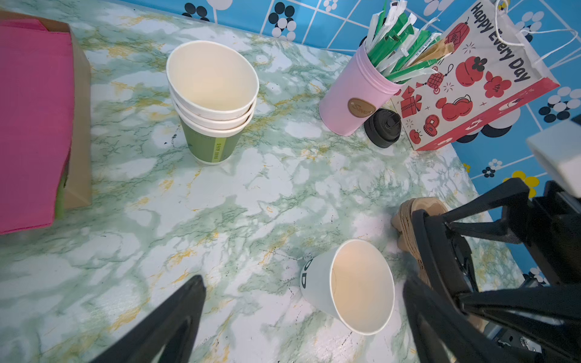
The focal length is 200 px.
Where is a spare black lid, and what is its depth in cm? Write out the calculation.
Position in the image: (383, 126)
Edges: (370, 140), (398, 114)
Span in pixels = sqrt((398 - 370)**2 + (140 - 114)**2) = 38 px
Actual span ~ 9.6 cm
Depth = focal length * actual span / span in pixels = 200 * 9.6 / 38 = 50.5 cm
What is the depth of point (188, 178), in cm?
29.6
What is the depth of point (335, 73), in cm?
55.5
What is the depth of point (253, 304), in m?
0.270
